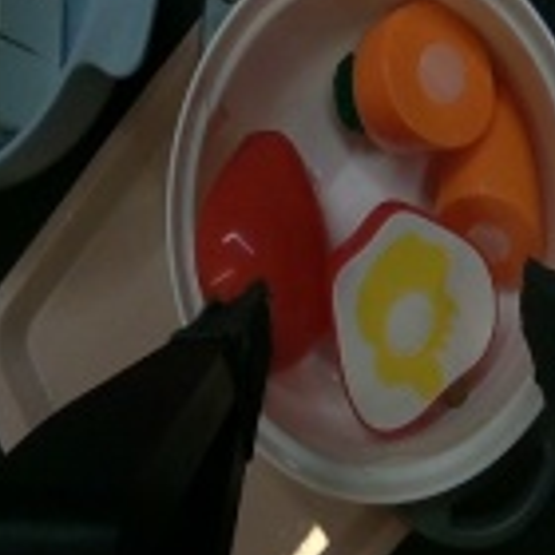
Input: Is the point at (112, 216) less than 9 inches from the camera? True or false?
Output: false
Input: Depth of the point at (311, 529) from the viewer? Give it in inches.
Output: 11.8 inches
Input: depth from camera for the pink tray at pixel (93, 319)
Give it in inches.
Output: 13.0 inches
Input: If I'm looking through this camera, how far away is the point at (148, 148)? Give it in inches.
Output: 12.5 inches
